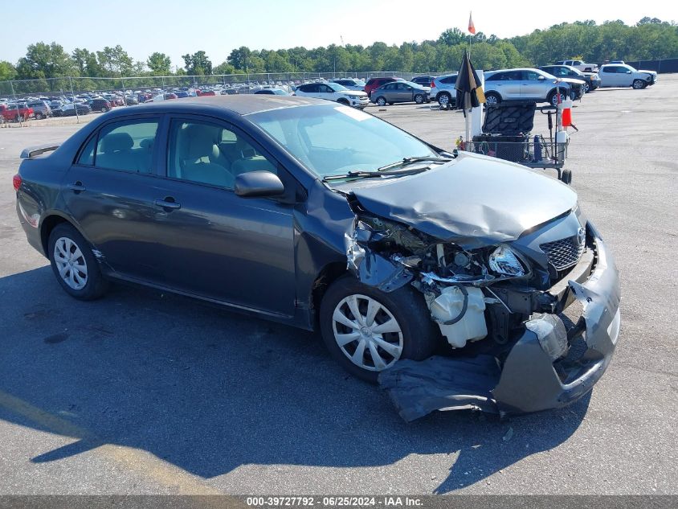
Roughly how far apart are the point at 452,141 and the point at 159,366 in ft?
42.5

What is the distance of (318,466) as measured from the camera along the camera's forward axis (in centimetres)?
321

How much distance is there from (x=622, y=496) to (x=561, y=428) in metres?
0.60

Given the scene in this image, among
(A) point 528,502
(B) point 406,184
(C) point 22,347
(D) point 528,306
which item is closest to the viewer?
(A) point 528,502

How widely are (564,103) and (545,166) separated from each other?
988mm

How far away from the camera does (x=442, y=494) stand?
116 inches

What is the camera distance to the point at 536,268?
11.7 ft

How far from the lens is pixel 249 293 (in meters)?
4.38

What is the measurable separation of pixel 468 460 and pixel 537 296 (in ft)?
3.27

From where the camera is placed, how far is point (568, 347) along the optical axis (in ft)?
11.3

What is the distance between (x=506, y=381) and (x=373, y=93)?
34.9 m

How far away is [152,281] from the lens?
16.5ft

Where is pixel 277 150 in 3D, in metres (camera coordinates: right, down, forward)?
(-0.43, -0.73, 4.25)

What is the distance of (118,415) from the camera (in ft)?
12.5

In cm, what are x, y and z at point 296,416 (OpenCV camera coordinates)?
(-26, 99, 369)

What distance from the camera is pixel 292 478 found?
3.12 metres

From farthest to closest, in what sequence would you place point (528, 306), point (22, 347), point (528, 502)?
point (22, 347) → point (528, 306) → point (528, 502)

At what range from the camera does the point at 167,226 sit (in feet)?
15.4

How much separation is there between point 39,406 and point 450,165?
3369 millimetres

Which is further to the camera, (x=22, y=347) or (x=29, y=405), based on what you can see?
(x=22, y=347)

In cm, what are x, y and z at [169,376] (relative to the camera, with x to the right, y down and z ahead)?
(-120, 86, 426)

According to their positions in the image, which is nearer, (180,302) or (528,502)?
(528,502)

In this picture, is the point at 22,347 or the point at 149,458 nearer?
the point at 149,458
